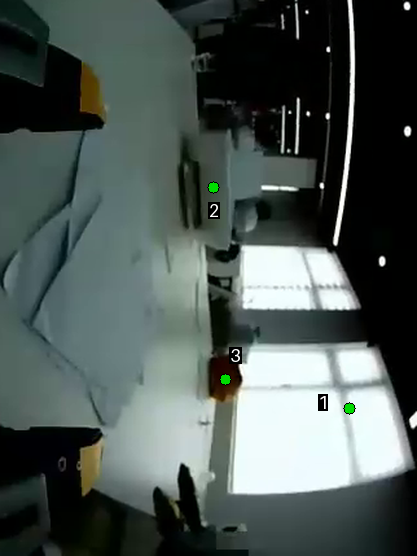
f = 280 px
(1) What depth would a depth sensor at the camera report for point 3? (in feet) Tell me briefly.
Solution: Point 3 sits about 5.5 ft away.
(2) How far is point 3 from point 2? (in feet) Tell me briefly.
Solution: Best guess: 4.1 ft.
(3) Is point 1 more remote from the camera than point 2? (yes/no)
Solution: yes
